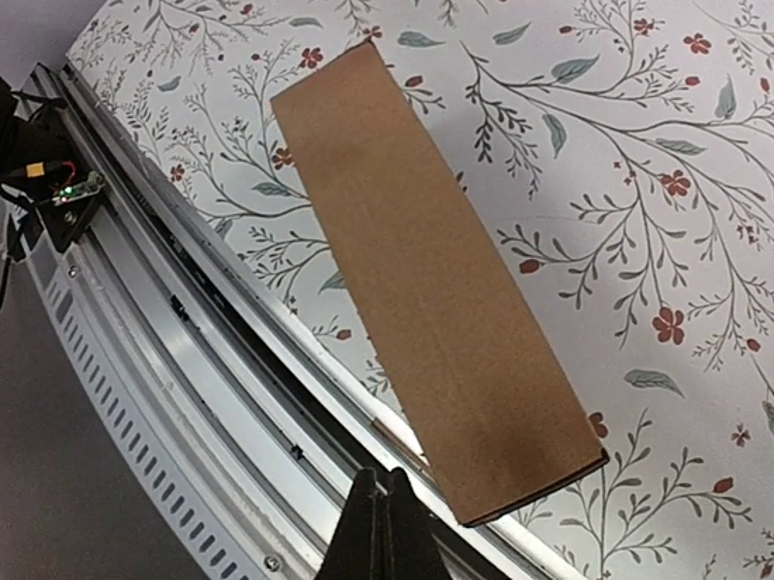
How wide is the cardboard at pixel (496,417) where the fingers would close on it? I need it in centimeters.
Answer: 4.9 cm
